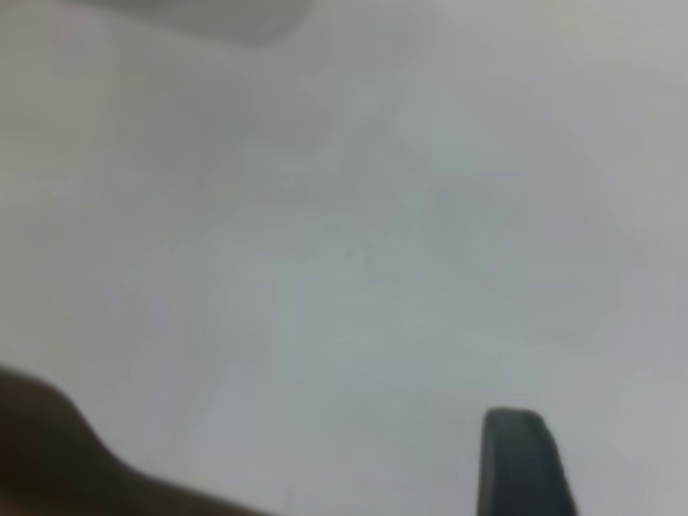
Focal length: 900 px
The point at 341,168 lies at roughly 45 cm from the camera.
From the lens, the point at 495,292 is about 44 cm away.
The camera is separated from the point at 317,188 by 45 cm.
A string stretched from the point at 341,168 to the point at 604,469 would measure 19 cm.
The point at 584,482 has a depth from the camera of 41 cm.
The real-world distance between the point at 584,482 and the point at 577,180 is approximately 15 cm.
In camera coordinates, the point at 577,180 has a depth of 46 cm.
